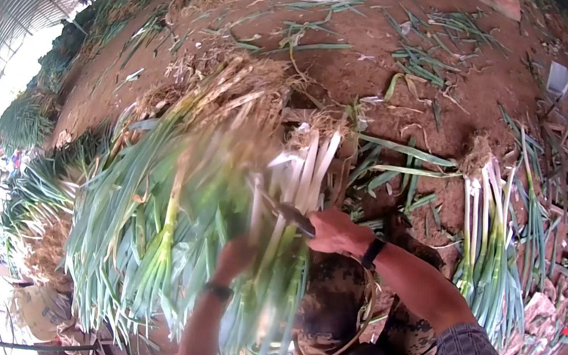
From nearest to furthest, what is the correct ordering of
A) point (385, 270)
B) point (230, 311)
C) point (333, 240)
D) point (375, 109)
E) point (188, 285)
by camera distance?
point (385, 270) < point (333, 240) < point (230, 311) < point (188, 285) < point (375, 109)

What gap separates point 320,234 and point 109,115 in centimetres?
213.6

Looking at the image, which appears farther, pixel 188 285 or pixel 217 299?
pixel 188 285

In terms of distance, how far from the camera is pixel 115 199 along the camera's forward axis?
0.502 m

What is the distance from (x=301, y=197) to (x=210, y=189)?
9.79 inches

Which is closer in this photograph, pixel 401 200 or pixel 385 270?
pixel 385 270

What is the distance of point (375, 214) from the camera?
86.3cm

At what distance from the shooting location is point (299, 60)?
1.209 metres

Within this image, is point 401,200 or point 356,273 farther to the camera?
point 401,200

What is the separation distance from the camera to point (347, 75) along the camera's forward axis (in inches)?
43.78

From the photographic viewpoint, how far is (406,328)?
13.86 inches

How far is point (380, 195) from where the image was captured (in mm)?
880

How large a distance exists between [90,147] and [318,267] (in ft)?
6.681

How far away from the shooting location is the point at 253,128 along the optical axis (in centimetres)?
69.4

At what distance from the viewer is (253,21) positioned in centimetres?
146.8

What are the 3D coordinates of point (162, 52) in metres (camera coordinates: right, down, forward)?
(-1.093, -1.160, 1.748)

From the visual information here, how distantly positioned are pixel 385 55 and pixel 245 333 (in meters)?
1.392

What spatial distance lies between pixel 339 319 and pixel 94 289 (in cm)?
74.9

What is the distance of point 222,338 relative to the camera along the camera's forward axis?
0.486 m

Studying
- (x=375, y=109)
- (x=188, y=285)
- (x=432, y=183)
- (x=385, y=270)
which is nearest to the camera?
(x=385, y=270)

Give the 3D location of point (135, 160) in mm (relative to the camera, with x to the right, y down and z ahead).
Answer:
(-391, -47, 539)

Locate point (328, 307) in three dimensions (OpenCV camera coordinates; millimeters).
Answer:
(94, 257, 417)

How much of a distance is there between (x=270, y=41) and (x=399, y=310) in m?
1.501
